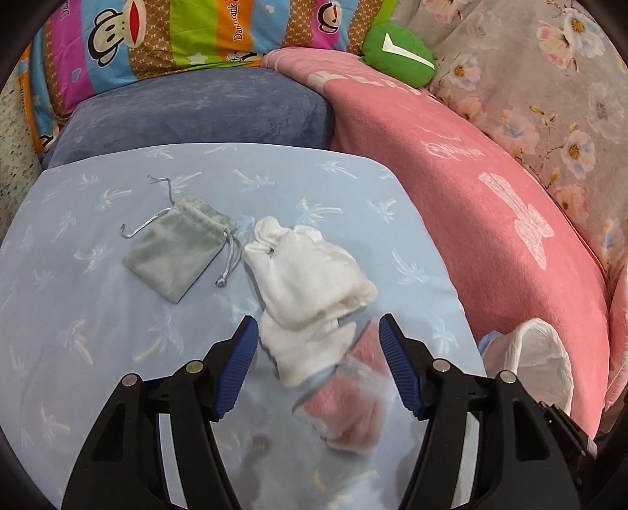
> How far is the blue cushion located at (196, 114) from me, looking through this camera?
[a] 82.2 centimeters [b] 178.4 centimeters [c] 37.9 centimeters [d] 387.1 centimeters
[c]
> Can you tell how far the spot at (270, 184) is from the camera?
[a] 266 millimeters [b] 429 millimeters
[a]
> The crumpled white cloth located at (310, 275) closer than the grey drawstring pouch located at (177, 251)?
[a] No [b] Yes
[b]
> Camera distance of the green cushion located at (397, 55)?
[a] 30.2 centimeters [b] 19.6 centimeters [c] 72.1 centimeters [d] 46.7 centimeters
[c]
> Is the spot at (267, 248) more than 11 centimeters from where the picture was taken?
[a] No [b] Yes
[b]
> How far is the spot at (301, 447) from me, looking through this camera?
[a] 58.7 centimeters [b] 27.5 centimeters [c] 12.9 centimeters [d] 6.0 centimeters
[c]
